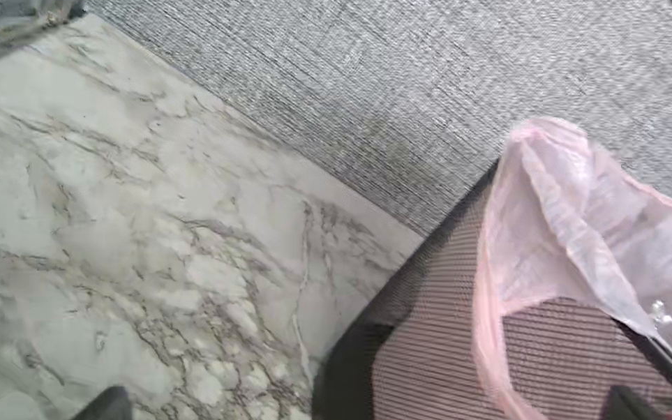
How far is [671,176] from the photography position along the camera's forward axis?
63.5 centimetres

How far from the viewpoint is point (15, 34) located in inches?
17.81

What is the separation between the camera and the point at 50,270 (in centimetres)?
34.5

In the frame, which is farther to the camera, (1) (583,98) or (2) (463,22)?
(1) (583,98)

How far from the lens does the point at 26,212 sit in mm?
357

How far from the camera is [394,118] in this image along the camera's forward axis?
63.6cm

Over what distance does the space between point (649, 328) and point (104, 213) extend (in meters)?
0.379

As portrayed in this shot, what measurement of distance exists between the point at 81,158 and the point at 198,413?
0.221 metres

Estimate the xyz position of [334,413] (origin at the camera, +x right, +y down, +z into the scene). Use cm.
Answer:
(0.1, 14.3, 38.5)

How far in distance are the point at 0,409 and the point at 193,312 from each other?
0.432ft

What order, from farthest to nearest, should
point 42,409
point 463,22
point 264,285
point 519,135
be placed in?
point 463,22 > point 264,285 > point 42,409 > point 519,135

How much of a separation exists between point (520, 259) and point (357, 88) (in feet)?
1.414

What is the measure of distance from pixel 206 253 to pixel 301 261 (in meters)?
0.107

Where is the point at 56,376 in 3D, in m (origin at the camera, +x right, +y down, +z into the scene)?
(-0.170, 0.093, 0.312)

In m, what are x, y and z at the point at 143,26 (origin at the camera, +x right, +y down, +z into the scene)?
(-0.247, -0.224, 0.591)

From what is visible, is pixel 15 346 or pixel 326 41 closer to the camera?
pixel 15 346

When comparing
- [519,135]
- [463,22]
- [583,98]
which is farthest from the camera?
[583,98]

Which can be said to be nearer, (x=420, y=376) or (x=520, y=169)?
(x=520, y=169)

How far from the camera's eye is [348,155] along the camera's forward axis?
0.671 metres

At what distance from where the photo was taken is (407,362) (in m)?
0.335

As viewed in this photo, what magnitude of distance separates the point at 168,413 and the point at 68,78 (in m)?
0.310

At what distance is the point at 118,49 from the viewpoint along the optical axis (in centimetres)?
52.3

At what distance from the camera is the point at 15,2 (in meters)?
0.508
